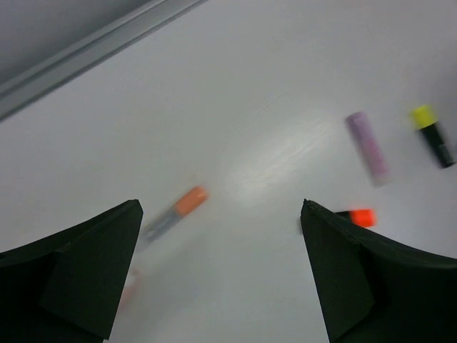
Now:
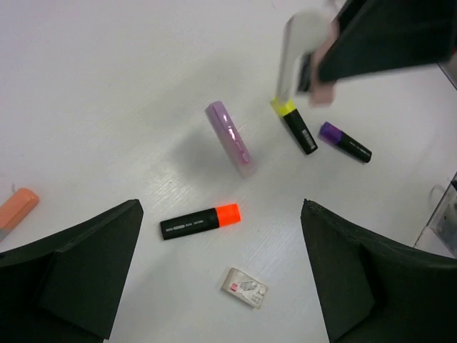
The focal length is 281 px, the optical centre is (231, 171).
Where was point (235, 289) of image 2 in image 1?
hidden
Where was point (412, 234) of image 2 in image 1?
out of view
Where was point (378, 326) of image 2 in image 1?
on the gripper
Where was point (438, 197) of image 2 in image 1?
out of view
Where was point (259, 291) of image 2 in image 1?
hidden
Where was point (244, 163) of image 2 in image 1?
[381, 172]
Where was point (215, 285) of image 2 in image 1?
hidden
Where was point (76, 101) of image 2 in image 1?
[242, 109]
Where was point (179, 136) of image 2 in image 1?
[323, 143]
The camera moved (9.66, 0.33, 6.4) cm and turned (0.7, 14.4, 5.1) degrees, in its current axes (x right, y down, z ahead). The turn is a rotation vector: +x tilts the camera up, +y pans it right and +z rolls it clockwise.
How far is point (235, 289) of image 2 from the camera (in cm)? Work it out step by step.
In image 1: hidden, so can't triangulate
Estimated depth ~ 35.8 cm
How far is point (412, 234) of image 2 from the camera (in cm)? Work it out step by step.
In image 1: out of view, so can't triangulate
Estimated depth ~ 49.7 cm
